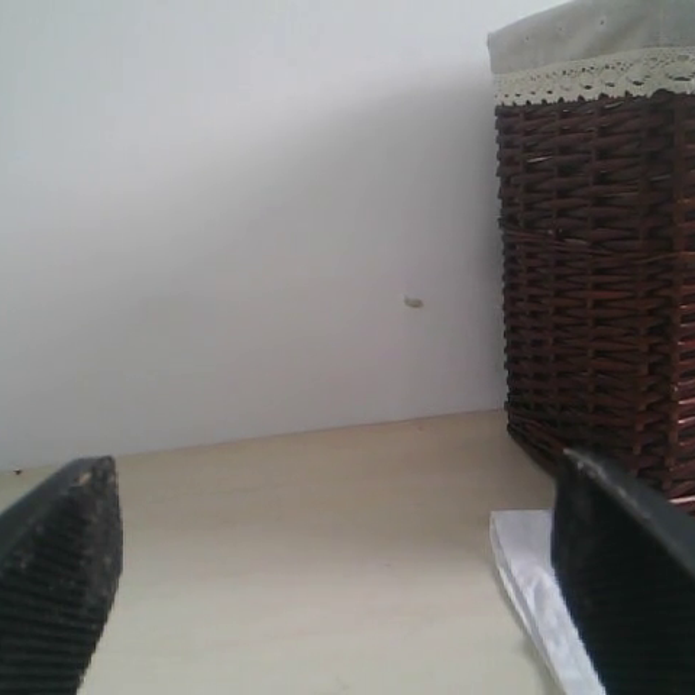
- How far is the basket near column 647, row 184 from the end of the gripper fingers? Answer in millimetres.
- Around 378 mm.
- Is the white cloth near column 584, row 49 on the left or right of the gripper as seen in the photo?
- Right.
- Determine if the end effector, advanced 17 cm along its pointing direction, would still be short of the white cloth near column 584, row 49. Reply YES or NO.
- YES.
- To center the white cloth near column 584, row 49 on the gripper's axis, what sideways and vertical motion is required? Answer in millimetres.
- Right by 156 mm, then up by 70 mm.
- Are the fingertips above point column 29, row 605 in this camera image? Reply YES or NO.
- YES.
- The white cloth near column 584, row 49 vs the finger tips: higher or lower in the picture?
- Higher.
